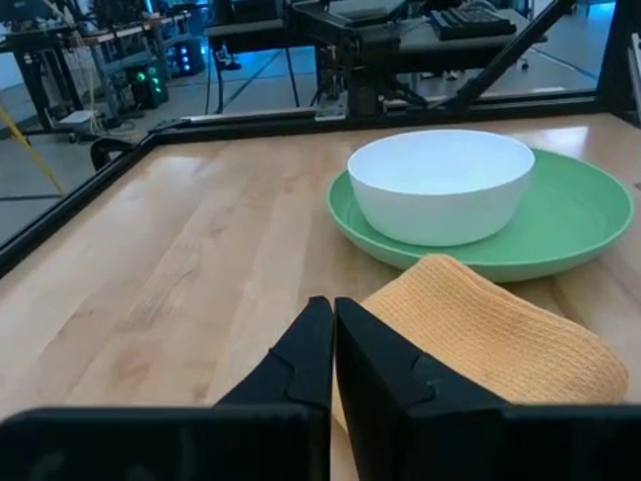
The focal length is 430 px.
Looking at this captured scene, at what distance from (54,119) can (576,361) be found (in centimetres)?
480.4

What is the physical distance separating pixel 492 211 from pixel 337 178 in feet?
0.52

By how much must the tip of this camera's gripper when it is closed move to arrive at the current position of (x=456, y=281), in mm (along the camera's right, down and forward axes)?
(75, 3, 146)

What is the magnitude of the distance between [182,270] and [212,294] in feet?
0.18

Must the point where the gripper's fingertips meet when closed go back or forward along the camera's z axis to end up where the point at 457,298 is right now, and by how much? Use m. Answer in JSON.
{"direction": "forward", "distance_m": 0.136}

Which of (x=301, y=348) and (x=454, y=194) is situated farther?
(x=454, y=194)

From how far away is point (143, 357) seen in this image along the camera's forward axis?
297mm

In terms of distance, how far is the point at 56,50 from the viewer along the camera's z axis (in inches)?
146.22

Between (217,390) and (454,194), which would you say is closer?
(217,390)

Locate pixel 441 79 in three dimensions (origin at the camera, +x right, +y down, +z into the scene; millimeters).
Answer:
(287, -385, 1053)

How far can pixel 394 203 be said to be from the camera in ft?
1.14

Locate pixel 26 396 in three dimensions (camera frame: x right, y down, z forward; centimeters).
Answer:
(-19.5, 10.3, 27.2)

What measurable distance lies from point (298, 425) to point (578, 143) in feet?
2.14

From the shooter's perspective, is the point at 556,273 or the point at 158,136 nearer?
the point at 556,273

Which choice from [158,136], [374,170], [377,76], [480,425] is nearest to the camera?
[480,425]

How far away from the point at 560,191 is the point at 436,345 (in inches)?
10.99

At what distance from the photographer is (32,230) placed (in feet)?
1.52

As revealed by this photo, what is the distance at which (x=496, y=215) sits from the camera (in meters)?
0.35

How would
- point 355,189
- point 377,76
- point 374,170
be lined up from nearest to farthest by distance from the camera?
1. point 355,189
2. point 374,170
3. point 377,76

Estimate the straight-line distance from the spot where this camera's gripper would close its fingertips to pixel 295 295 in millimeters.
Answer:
239

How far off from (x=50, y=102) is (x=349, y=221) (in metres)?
4.66

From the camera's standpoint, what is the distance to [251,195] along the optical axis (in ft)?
1.72

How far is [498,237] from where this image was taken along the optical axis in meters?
0.38

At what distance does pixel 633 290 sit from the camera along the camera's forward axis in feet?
1.05

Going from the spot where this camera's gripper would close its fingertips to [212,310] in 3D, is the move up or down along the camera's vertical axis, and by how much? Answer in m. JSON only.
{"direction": "down", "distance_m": 0.035}

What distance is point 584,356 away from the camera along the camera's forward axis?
0.20 meters

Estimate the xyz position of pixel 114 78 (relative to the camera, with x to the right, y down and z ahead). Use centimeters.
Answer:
(-208.9, -164.3, 424.7)
